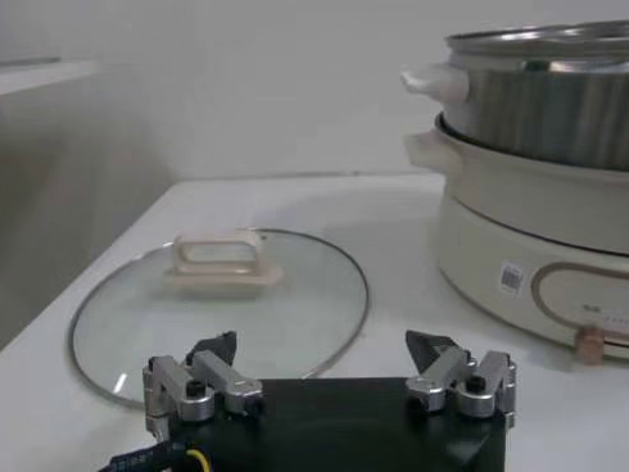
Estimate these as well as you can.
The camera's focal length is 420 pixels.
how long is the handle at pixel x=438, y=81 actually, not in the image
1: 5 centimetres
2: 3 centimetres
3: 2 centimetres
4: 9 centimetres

1

